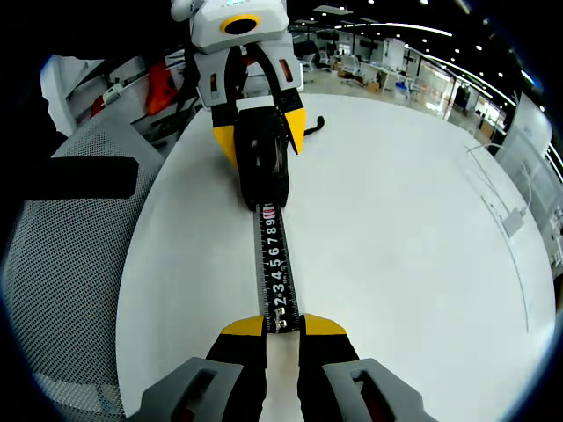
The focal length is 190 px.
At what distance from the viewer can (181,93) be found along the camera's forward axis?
2.750ft

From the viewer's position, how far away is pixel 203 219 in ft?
0.607

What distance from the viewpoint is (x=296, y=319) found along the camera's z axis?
0.113 m

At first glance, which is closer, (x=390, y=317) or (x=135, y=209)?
(x=390, y=317)

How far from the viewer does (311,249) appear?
0.527 ft

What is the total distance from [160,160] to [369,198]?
1.135 ft

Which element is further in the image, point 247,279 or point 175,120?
point 175,120

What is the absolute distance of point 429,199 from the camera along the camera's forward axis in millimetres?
191

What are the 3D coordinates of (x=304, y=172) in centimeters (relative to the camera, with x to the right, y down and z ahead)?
(2.6, -6.2, 21.9)

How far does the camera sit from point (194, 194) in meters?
0.208

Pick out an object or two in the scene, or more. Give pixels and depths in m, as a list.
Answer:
- case [262,162]: 0.156 m
- blade [274,273]: 0.137 m

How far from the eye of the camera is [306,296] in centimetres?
13.7

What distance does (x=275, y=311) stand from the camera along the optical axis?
0.117 meters

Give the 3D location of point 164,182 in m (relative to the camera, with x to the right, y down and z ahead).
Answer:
(-0.174, -0.061, 0.231)

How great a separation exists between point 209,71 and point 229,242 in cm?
17.2

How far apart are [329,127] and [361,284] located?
0.265 m

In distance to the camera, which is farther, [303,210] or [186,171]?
[186,171]

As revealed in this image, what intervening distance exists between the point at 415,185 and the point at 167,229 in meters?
0.315
